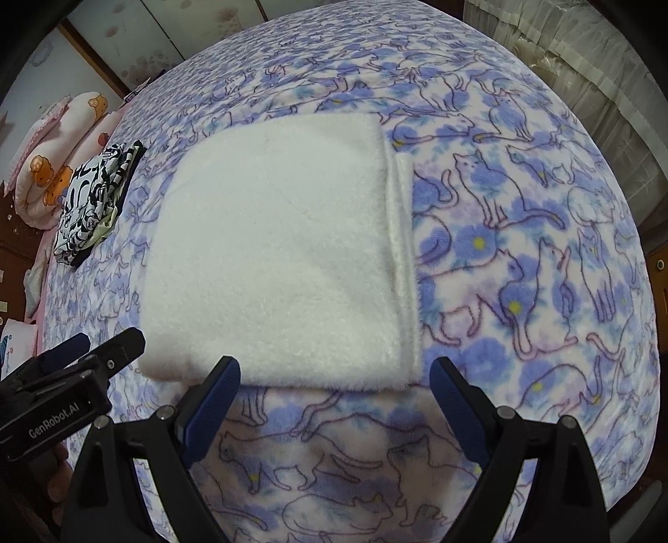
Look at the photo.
Need the farther of point (449, 203) and point (416, 78) from the camera.
Answer:
point (416, 78)
Report the depth value at point (542, 240). Roughly is fine. Don't use digits.
Answer:
two hundred millimetres
What's the depth of point (128, 178) in this frame? Roughly is fine. Don't use digits.
Answer:
four hundred twenty-six millimetres
checking depth order, point (397, 429) or point (257, 160) nearer the camera?
Answer:
point (397, 429)
Find the distance between point (216, 325) and point (416, 78). Roughly is fine. Don't use digits.
Answer:
four hundred fifty-four millimetres
